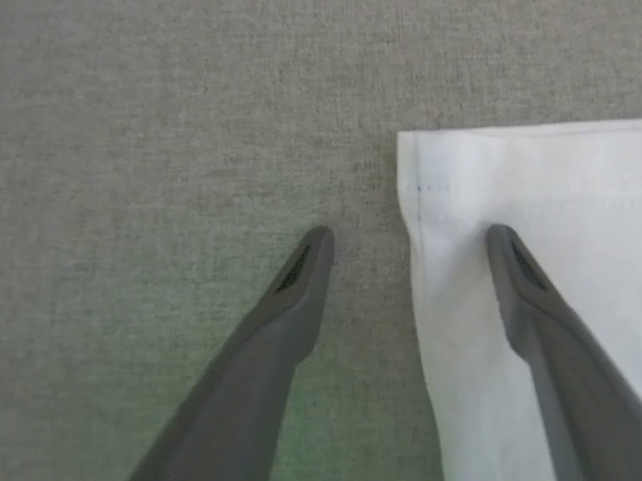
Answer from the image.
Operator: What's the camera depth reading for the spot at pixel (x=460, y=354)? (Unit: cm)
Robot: Approximately 10.1 cm
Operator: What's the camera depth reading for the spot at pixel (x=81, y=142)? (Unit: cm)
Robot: Approximately 11.4 cm
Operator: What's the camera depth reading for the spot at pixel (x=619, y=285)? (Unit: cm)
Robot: Approximately 9.8 cm
